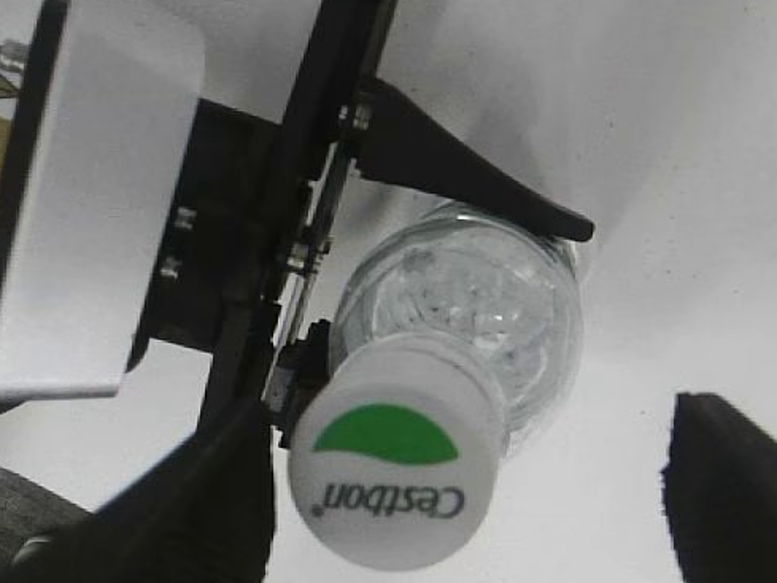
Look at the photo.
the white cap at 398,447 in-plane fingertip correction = 1.1 centimetres left, then 0.7 centimetres up
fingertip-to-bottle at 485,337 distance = 5.2 centimetres
